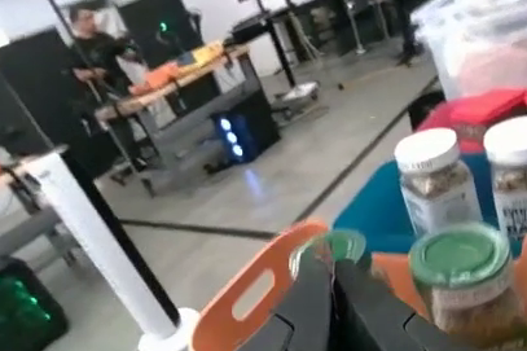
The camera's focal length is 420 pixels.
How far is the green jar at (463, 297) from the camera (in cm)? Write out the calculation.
True size: about 3.7 cm
Opposite edges: (428, 306), (513, 285)
Size in pixels = sqrt((513 - 428)^2 + (306 - 285)^2) = 88 px
Distance = focal length * true size / size in pixels = 420 * 3.7 / 88 = 17.7 cm
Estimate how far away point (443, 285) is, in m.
0.183
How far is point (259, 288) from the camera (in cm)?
32.0
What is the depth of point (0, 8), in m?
4.106
